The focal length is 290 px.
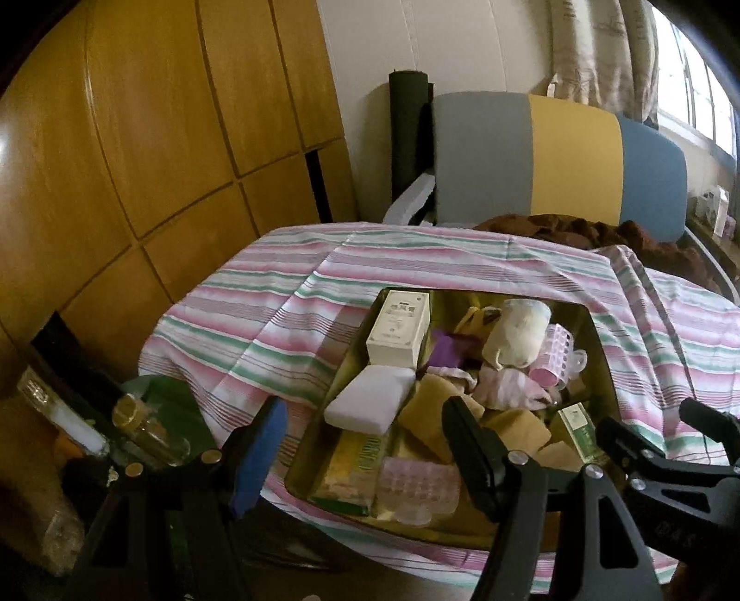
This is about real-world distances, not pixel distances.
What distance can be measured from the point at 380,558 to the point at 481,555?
91 millimetres

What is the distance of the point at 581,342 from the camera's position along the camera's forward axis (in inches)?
10.71

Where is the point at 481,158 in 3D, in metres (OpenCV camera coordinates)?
(0.415, -0.535, 0.911)

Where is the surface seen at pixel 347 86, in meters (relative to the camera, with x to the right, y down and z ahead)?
(-0.106, -1.084, 1.135)

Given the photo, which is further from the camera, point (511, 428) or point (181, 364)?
point (181, 364)

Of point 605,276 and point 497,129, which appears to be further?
point 497,129

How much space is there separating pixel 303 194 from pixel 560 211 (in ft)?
3.317

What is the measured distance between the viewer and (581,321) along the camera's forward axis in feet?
0.925

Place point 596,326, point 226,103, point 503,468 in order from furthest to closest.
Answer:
point 226,103 → point 596,326 → point 503,468

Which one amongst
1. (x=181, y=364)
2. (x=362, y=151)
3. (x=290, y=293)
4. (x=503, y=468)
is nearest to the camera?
(x=503, y=468)

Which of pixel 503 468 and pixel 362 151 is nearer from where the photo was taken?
pixel 503 468

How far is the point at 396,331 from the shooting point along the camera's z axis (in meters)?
0.307

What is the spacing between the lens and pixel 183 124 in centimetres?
53.7

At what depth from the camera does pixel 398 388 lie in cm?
26.5

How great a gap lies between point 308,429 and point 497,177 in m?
1.039

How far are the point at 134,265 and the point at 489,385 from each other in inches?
29.26

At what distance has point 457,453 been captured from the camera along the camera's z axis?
0.280 ft

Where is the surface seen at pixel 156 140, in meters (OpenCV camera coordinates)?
(-0.530, -0.421, 0.481)

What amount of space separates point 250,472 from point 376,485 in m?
0.166

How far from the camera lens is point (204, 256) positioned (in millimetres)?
710

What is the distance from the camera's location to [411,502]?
0.177 meters

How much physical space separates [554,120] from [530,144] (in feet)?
0.501

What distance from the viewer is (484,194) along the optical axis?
3.163 ft
